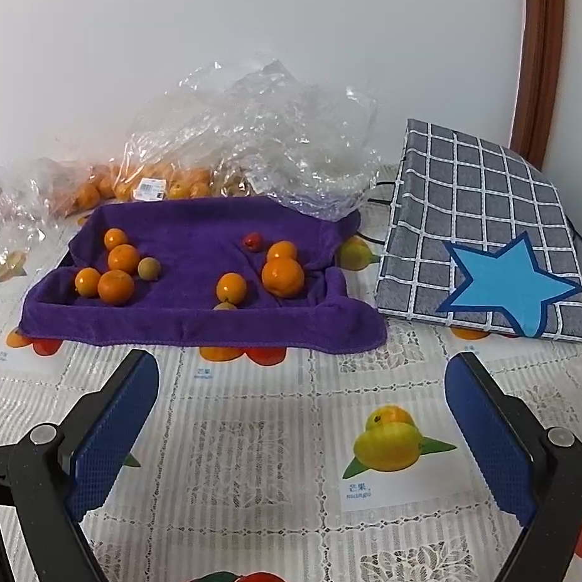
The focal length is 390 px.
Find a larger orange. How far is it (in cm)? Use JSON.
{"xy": [282, 276], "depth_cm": 38.3}
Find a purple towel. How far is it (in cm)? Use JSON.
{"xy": [194, 237], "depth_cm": 49.6}
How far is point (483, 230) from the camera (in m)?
0.439
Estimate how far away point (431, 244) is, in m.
0.437
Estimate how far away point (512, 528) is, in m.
0.194
